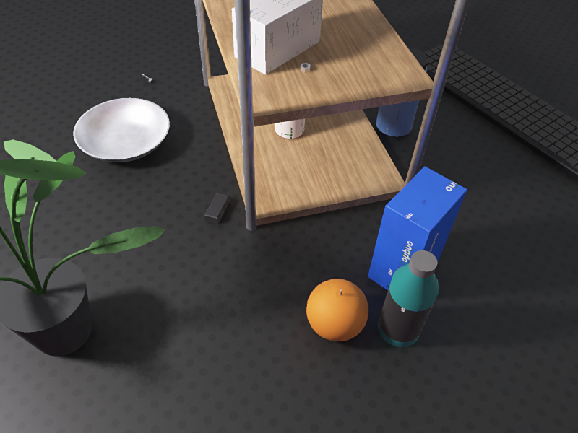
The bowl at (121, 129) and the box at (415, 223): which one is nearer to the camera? the box
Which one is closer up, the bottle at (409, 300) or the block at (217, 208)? the bottle
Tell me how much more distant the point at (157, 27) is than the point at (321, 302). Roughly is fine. ~21 inches
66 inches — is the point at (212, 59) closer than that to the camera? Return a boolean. true
